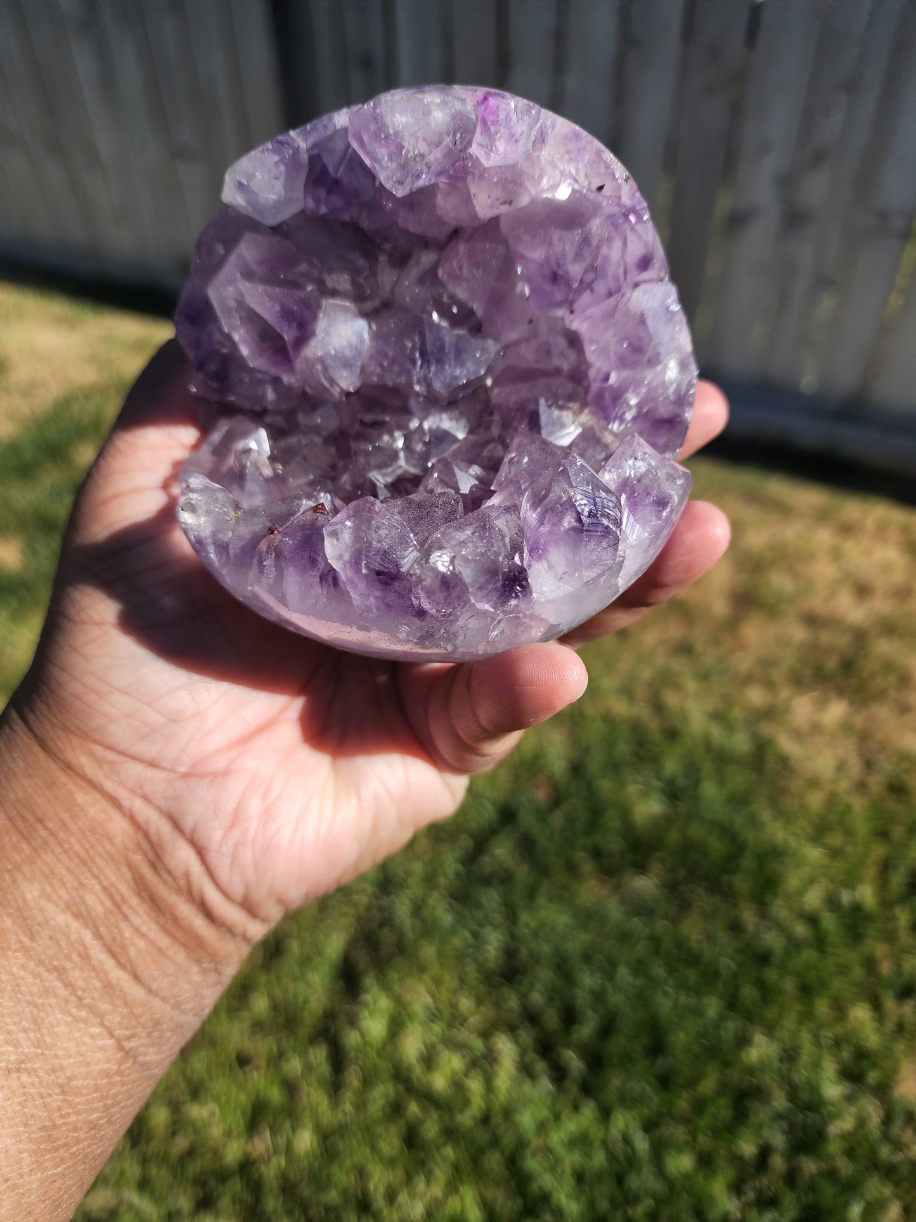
Edge to edge, how wide is the amethyst geode sphere? Give it in cm. Round it. Return JSON. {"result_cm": 10}
Report the depth value at the amethyst geode sphere. Give it in cm. Round it. Return JSON. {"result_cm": 28}
